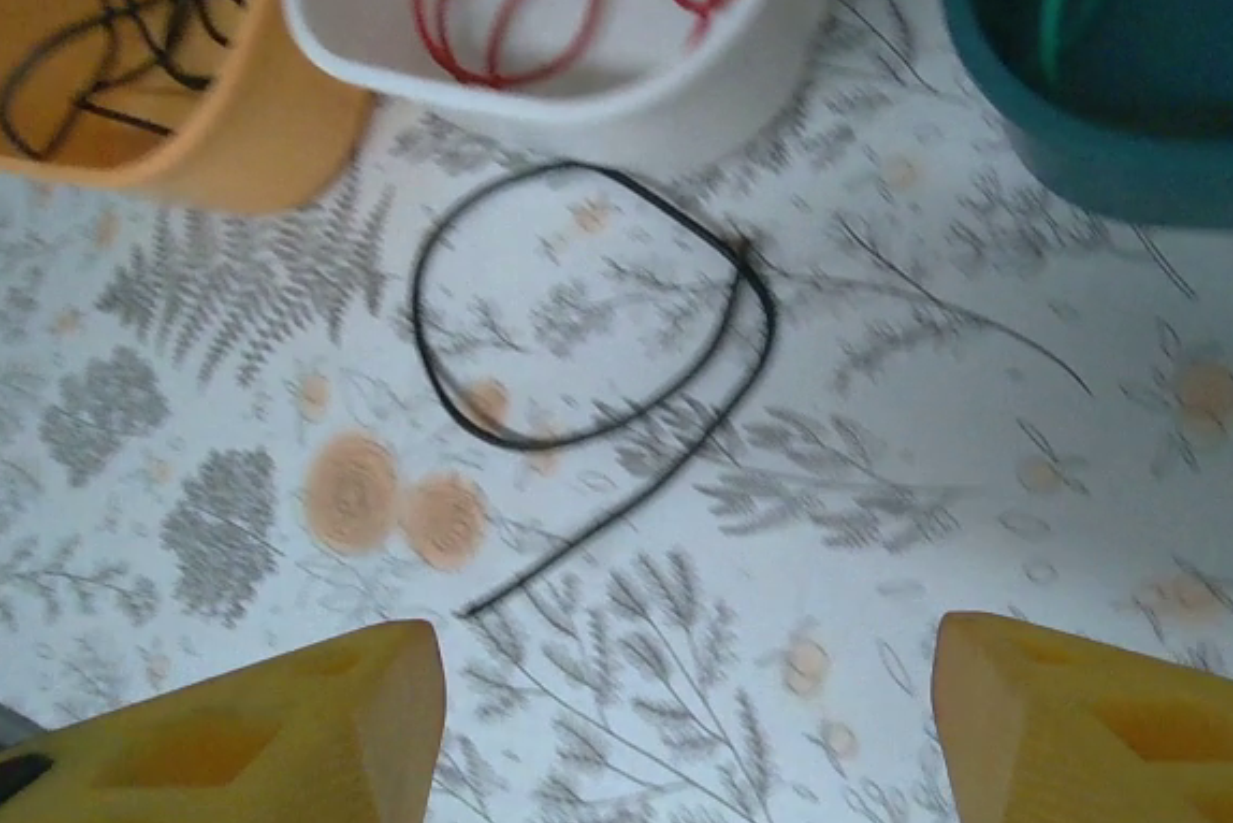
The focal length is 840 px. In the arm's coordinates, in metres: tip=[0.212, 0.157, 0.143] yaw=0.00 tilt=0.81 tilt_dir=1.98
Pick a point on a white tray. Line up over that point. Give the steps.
White tray: pixel (523, 74)
Where the gripper would land: (888, 618)
Error right in the picture ≈ -0.106 m
Error up in the picture ≈ 0.179 m
Picture right, in the arm's axes = (cos(yaw), sin(yaw)) = (cos(0.00), sin(0.00)) = (1.000, 0.000)
Picture up, in the arm's axes = (-sin(yaw), cos(yaw)) = (0.000, 1.000)
Move = error right × picture right + error up × picture up = -0.106 × (1.000, 0.000) + 0.179 × (0.000, 1.000) = (-0.106, 0.179) m
Goal = tip + move = (0.212, 0.157) + (-0.106, 0.179) = (0.106, 0.336) m
Distance to move = √((-0.106)² + 0.179²) = 0.208 m
Lined up before moving (within 0.02 m)? 0.208 ≥ 0.02, so no
